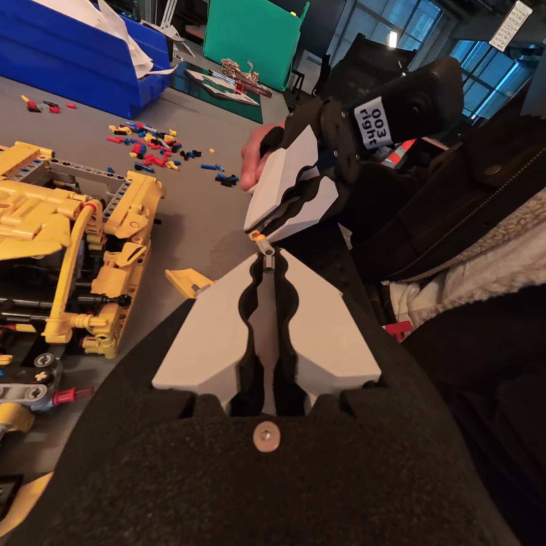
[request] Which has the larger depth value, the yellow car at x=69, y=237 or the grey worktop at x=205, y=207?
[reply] The grey worktop.
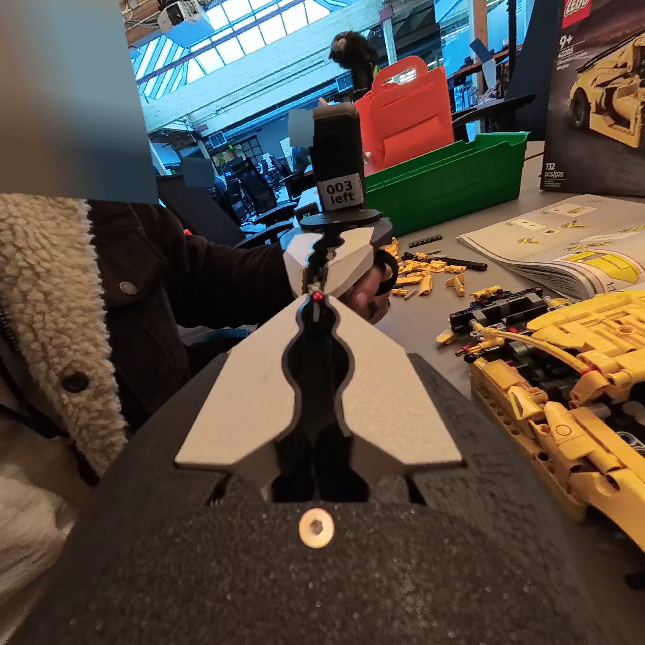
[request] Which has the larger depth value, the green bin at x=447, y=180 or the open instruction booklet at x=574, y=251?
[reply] The green bin.
